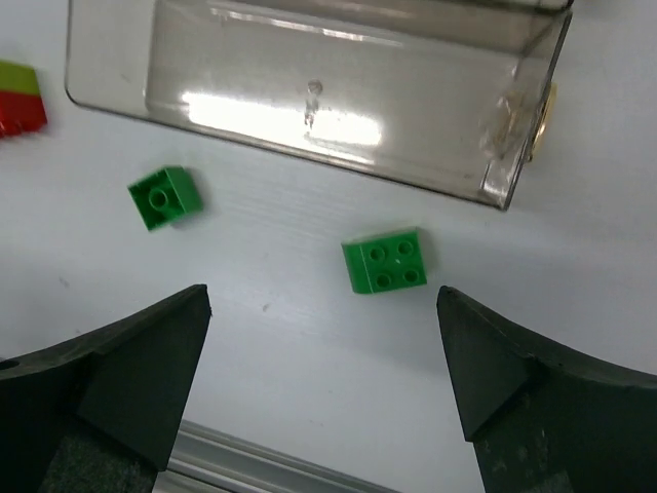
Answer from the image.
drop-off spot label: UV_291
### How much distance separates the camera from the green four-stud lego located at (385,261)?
Around 23.0 centimetres

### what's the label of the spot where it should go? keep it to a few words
UV_291

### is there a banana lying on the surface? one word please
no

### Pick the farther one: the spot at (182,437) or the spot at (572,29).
The spot at (182,437)

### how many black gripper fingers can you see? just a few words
two gripper fingers

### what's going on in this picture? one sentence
a black gripper is held over a white surface with some toy bricks and a see-through plastic container on it.

